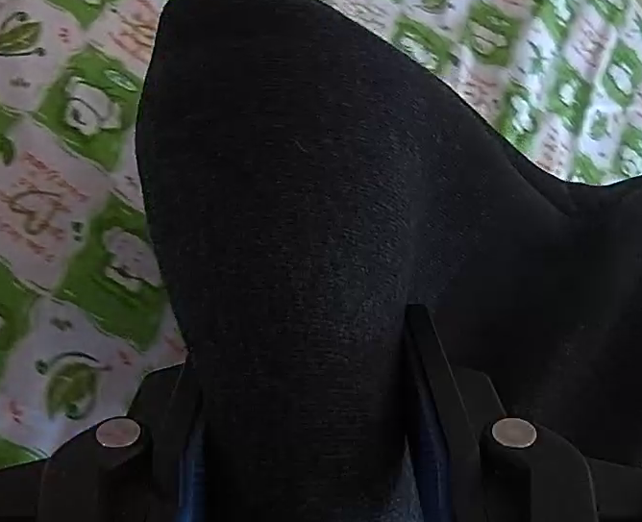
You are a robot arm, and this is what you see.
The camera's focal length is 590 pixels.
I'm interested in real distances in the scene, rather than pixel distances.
the spot at pixel (609, 99)–the spot at pixel (259, 509) distance	39.2 centimeters
camera range to the spot at pixel (337, 290)	10.1 centimeters
the spot at pixel (307, 407) camera depth	9.7 centimeters
depth reading for the spot at pixel (259, 509)	9.3 centimeters
the spot at pixel (229, 518)/the spot at pixel (626, 140) farther from lens	the spot at pixel (626, 140)
the spot at pixel (609, 99) depth estimate	38.0 centimeters
the spot at pixel (178, 251) z-depth	10.3 centimeters
